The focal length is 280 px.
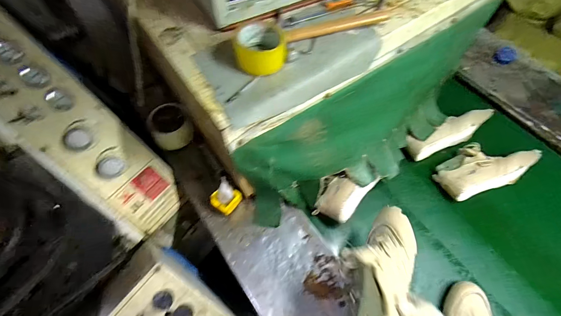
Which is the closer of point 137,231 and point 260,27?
point 260,27

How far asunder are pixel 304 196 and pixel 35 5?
2.01m

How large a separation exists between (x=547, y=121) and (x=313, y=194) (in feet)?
2.52

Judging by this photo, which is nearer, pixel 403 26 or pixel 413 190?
pixel 403 26

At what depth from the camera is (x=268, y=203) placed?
29.35 inches

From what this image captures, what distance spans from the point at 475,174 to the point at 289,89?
63.8cm

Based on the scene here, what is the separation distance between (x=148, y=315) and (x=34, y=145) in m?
0.48

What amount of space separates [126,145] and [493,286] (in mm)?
1020

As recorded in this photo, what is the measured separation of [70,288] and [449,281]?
0.93 meters

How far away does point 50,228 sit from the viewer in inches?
24.16

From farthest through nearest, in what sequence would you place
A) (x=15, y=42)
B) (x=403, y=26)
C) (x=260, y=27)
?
(x=15, y=42), (x=403, y=26), (x=260, y=27)

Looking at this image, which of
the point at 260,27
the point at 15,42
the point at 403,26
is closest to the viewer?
the point at 260,27

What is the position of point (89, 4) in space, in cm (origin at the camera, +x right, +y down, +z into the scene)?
(-84.3, -67.5, 122.9)

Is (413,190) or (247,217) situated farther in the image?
(413,190)

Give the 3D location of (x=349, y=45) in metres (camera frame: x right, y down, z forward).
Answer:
(0.136, -0.223, 0.554)

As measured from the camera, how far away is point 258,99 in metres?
0.48

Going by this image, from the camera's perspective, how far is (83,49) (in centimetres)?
122.9

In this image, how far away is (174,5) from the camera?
621 mm

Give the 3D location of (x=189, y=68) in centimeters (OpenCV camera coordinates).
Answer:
(-17.6, -17.3, 54.0)

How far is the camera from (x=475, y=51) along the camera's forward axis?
106.9 cm

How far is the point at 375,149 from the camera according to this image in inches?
29.38

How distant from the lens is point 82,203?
0.69 meters

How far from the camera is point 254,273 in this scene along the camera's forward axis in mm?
689
